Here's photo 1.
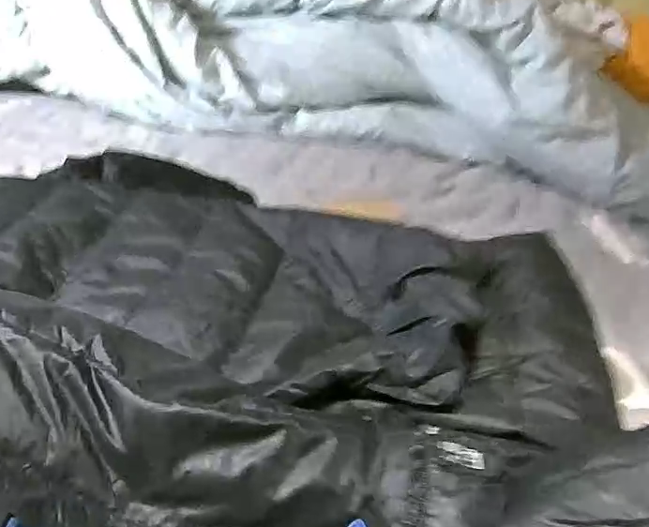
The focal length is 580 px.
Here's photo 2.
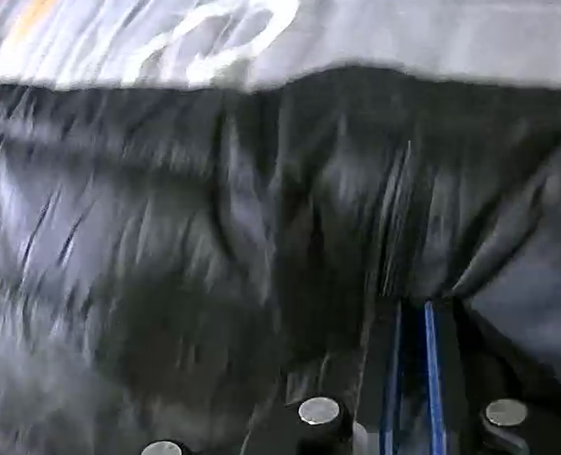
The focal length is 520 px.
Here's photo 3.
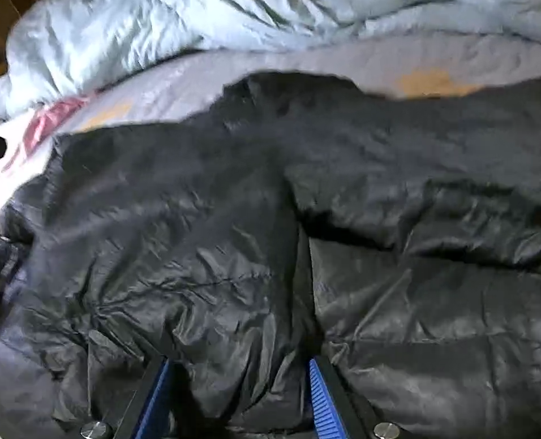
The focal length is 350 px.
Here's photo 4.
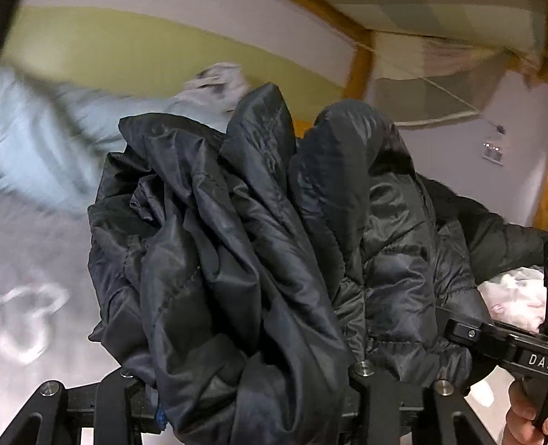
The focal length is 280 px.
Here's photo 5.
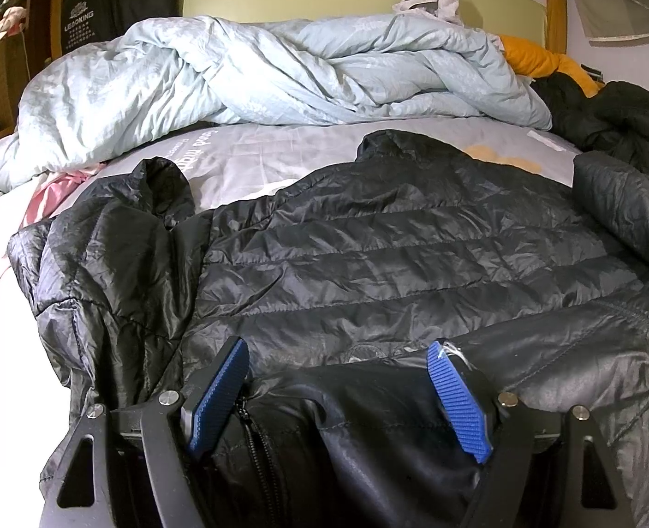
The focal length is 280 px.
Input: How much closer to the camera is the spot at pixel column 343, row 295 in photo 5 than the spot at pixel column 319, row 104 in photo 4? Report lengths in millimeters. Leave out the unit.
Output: 1100
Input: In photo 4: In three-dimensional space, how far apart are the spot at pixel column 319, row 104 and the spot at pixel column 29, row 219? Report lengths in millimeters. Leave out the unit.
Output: 1226
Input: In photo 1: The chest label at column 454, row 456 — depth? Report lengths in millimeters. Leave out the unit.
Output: 168
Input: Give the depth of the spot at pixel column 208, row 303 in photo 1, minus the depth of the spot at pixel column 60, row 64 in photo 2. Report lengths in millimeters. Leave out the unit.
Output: -114
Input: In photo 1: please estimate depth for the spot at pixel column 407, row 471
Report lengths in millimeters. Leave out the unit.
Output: 163
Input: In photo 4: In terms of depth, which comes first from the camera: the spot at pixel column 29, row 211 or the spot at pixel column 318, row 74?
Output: spot at pixel column 29, row 211
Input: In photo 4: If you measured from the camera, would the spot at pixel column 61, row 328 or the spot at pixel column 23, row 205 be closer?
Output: spot at pixel column 61, row 328
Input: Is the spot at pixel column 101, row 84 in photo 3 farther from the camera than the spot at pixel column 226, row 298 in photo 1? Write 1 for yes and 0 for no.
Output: 1
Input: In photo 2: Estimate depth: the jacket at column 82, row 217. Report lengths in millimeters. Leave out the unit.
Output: 161
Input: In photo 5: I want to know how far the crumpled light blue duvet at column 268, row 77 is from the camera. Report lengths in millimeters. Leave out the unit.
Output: 427
